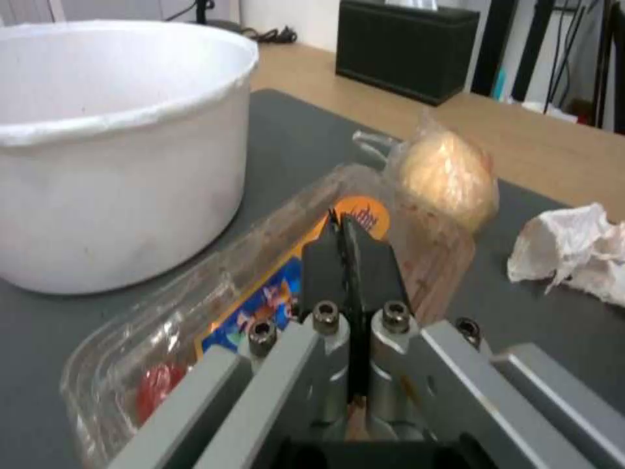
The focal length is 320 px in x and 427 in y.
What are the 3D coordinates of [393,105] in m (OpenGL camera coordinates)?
(0.122, 0.145, -0.480)

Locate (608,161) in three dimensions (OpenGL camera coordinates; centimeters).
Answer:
(35.5, 6.3, -37.7)

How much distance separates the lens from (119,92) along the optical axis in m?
0.322

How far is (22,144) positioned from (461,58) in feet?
1.796

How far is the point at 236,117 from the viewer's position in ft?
0.715

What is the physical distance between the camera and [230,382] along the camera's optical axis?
7.2 cm

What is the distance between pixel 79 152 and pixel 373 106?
0.393 meters

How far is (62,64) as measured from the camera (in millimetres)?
292

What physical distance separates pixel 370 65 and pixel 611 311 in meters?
0.429

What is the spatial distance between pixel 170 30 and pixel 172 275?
0.214 metres

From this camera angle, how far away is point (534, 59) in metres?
1.042

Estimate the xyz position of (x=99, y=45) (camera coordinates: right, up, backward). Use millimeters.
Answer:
(-210, 138, -310)

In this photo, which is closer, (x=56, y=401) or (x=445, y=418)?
(x=445, y=418)

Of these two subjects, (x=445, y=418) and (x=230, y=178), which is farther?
(x=230, y=178)

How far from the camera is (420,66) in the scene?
48.7 centimetres

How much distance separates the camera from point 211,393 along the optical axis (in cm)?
6.7

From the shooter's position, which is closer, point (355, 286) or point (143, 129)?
point (355, 286)

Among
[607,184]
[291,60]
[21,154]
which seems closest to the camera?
[21,154]

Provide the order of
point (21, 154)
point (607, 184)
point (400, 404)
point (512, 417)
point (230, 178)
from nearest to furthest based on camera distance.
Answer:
point (512, 417) → point (400, 404) → point (21, 154) → point (230, 178) → point (607, 184)

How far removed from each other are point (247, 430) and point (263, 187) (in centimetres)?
24.9

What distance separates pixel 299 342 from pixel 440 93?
49.0 centimetres

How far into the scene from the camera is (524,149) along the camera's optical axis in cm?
38.9

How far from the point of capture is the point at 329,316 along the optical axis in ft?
0.292
